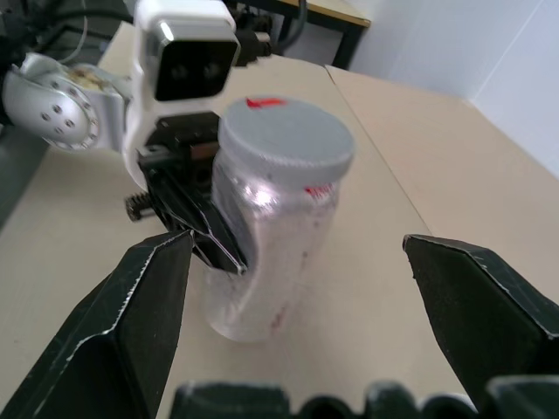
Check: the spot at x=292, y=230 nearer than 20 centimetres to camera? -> Yes
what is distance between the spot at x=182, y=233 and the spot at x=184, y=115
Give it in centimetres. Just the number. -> 12.9
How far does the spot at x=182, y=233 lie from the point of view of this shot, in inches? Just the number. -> 3.7
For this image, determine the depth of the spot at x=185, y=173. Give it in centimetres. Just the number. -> 18.8
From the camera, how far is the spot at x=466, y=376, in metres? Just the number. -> 0.074
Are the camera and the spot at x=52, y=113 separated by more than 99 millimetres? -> Yes
